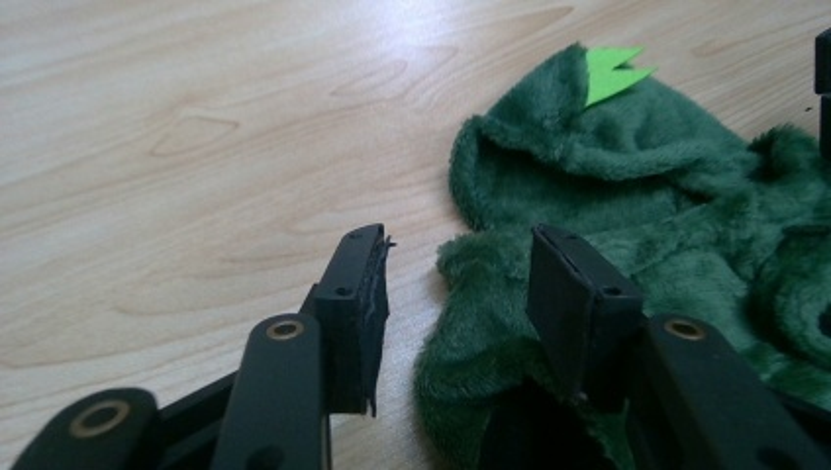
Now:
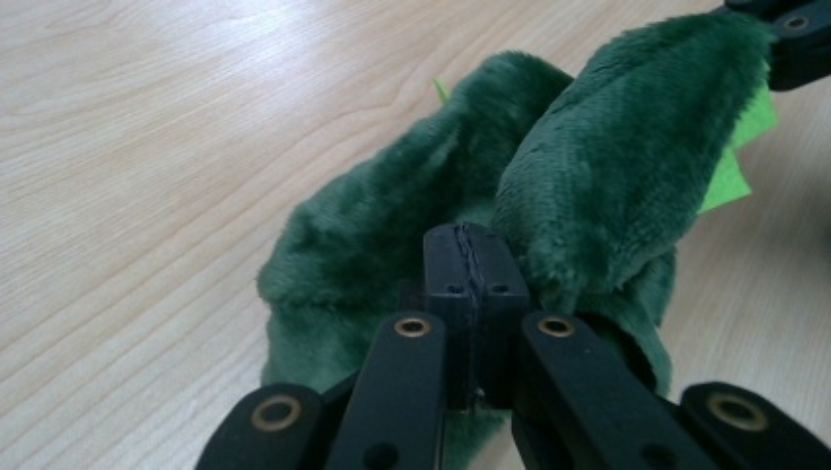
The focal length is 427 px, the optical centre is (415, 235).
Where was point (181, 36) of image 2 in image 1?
hidden
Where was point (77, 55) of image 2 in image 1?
[366, 144]
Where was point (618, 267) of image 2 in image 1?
moved
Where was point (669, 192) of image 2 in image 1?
out of view
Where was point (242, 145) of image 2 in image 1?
hidden
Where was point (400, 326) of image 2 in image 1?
on the gripper
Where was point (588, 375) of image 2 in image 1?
on the gripper
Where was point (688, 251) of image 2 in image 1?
out of view
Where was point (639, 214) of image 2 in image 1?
out of view
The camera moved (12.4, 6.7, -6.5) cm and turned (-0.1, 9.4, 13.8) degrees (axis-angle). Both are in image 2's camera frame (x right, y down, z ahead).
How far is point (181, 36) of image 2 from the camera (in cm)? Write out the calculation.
Match in image 1: hidden, so can't triangulate
Depth by eye: about 23.5 cm
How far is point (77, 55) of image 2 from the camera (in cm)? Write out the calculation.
Match in image 1: (366, 144)
Lens distortion: small
With the camera's turn undone = (366, 144) rotated by (0.1, -9.4, -13.8) degrees = (272, 163)
Disparity in x = 272 - 77 = 195 px
Pixels from centre = 272 - 415 = -143 px
Depth = (focal length * move right - pixels from centre * move ahead) / disparity = (427 * 12.4 - (-143) * (-6.5)) / 195 = (5294.8 - 929.5) / 195 = 4365.3 / 195 = 22.4 cm
